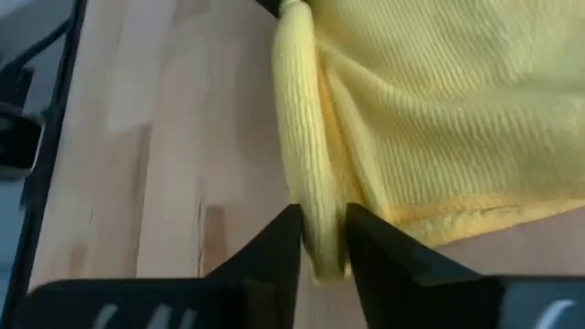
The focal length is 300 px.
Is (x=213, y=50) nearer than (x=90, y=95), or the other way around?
(x=213, y=50)

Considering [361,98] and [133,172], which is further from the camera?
[133,172]

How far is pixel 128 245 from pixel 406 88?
0.17 meters

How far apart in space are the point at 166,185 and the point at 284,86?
0.10m

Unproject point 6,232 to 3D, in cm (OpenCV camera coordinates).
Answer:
(-20.7, 4.8, 21.2)

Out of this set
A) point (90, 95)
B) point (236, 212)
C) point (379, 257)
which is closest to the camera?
point (379, 257)

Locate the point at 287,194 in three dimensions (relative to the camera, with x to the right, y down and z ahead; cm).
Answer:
(-0.3, 1.3, 13.7)

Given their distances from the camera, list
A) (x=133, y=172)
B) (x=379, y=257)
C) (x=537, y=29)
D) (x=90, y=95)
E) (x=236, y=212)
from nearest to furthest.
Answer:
(x=379, y=257), (x=537, y=29), (x=236, y=212), (x=133, y=172), (x=90, y=95)

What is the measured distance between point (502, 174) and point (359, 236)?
2.16 inches

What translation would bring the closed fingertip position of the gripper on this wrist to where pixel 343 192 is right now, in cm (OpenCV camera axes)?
(0.8, -0.8, 0.3)

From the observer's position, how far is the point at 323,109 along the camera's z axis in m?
0.12

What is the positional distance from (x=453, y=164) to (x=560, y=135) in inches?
1.22

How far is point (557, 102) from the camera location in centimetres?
9.5

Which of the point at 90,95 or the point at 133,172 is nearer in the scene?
the point at 133,172

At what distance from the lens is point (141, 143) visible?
18.5 centimetres

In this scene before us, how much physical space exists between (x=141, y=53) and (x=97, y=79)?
0.04m

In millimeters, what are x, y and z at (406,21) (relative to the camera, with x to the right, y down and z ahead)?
(47, -60, 123)

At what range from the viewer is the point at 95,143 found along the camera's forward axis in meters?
0.20

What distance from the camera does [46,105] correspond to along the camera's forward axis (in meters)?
0.23

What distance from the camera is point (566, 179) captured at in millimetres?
91

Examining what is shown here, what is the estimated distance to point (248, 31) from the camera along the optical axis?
0.17 metres

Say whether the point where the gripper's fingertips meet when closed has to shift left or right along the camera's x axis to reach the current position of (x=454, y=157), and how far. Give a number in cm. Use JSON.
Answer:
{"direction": "right", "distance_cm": 4.6}

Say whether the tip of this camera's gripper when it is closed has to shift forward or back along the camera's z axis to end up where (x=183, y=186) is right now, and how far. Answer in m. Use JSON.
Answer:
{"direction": "forward", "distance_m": 0.053}

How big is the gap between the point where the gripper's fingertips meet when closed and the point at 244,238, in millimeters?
48

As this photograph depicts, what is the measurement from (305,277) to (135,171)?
4.92 inches

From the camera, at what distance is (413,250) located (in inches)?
2.68

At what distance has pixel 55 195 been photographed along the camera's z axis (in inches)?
8.14
